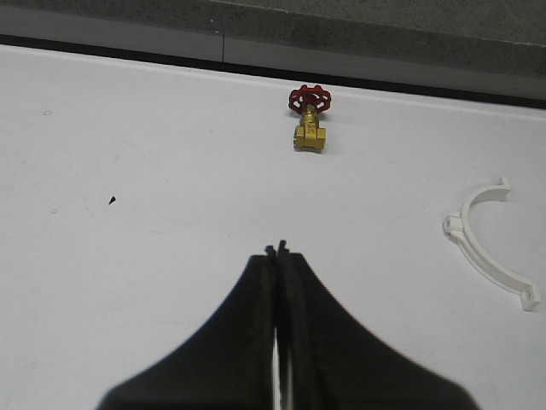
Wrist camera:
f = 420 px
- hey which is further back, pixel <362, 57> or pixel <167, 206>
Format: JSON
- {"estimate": "pixel <362, 57>"}
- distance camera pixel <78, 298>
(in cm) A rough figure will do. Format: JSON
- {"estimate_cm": 35}
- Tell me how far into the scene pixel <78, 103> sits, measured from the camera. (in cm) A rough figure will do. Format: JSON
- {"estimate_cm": 49}
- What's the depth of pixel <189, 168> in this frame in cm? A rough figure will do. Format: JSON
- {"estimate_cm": 45}
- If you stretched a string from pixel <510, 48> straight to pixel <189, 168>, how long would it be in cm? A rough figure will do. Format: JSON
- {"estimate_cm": 41}
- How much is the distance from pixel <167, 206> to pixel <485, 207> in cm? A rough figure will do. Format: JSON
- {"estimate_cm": 34}
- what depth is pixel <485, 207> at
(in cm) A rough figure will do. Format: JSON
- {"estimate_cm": 46}
